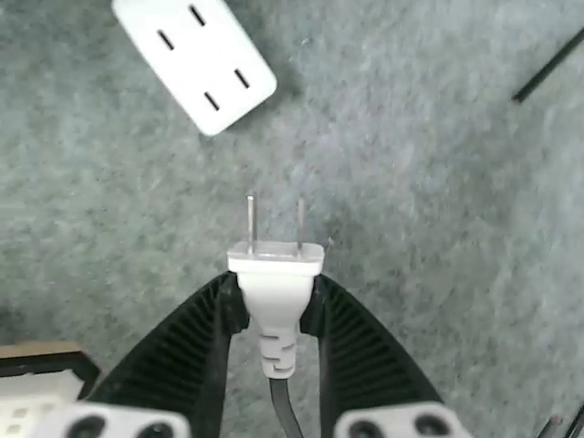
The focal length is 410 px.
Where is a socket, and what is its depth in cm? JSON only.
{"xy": [193, 59], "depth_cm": 12.3}
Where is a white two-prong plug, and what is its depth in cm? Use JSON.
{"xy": [274, 264], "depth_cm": 11.3}
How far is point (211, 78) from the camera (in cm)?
12.5
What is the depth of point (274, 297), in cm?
11.6
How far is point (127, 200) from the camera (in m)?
0.154
